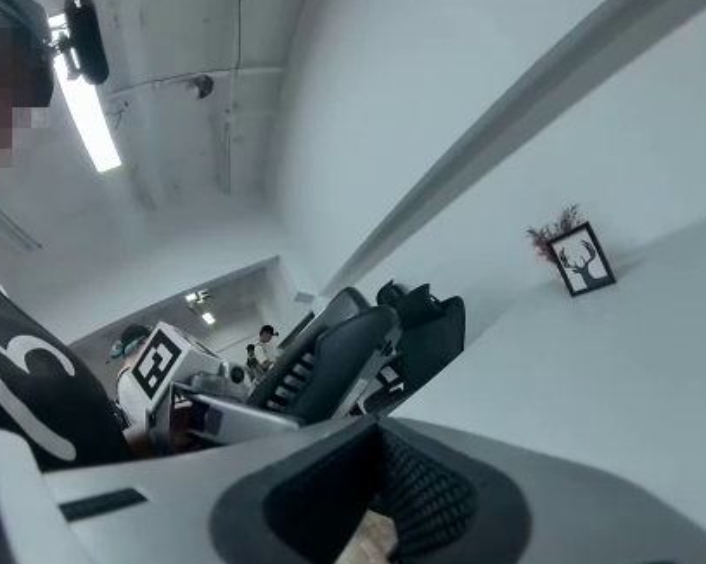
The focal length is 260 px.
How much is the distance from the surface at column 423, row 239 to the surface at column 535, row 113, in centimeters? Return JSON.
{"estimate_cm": 88}
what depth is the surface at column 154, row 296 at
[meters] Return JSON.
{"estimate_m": 2.35}
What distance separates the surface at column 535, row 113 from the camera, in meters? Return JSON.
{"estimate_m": 0.74}
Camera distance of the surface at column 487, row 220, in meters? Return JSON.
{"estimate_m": 1.10}
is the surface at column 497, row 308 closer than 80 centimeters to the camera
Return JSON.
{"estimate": false}
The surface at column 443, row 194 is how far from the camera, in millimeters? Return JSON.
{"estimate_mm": 1255}
